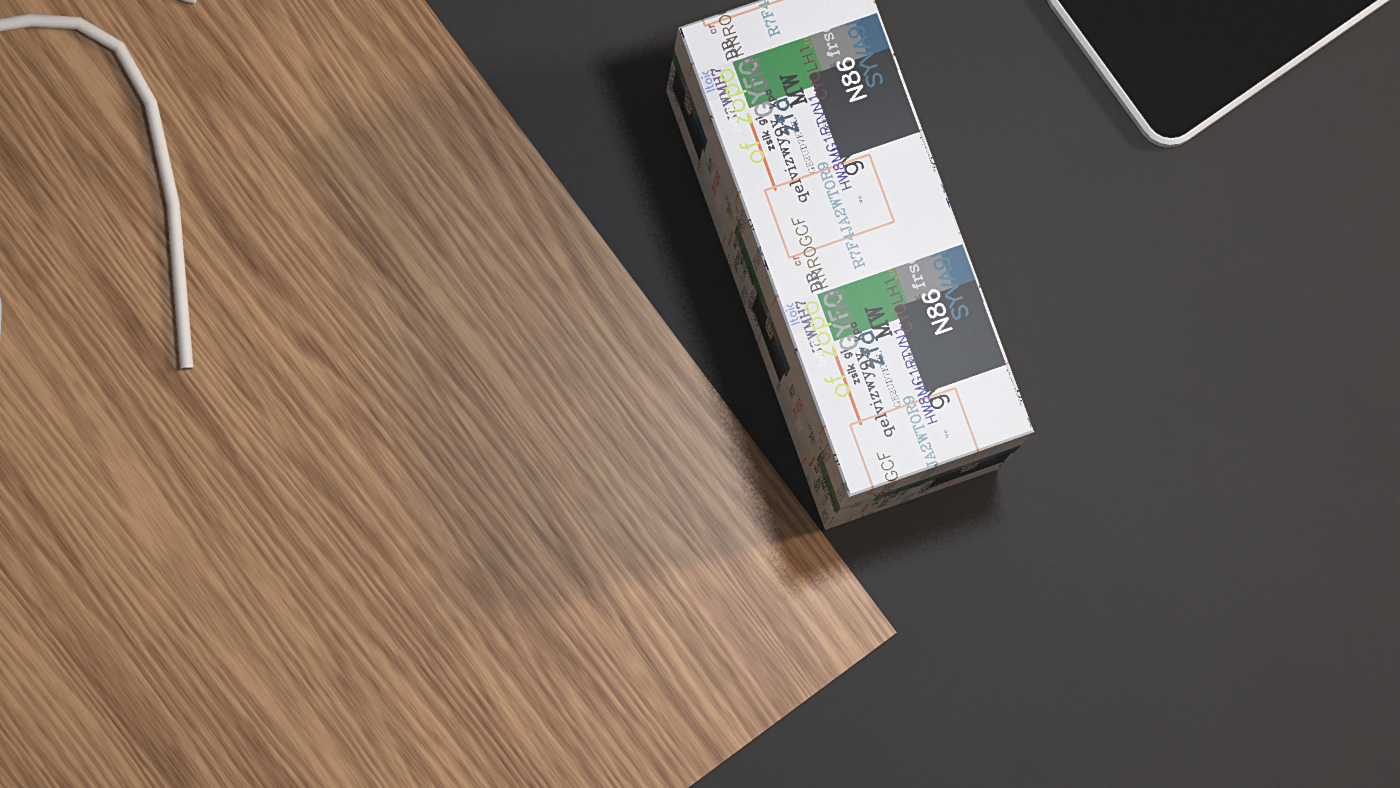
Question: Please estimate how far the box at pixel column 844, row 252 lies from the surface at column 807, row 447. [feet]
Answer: 0.3

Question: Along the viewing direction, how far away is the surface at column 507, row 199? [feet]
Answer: 4.6

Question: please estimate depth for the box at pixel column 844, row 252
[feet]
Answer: 4.3

